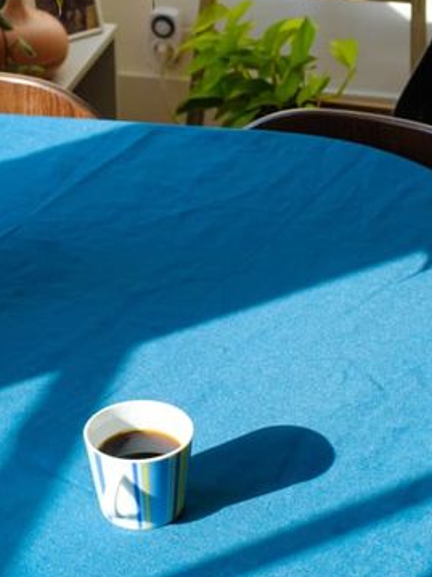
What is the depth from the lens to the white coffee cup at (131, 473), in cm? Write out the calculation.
Opposite edges: (138, 400), (138, 531)
True size parallel to the image plane ≈ 11.5 cm
Size in the image = 531 - 400 = 131 px
Focal length ≈ 1690 px
Depth = focal length · true size / size in the image = 1690 · 11.5 / 131 = 148.4 cm
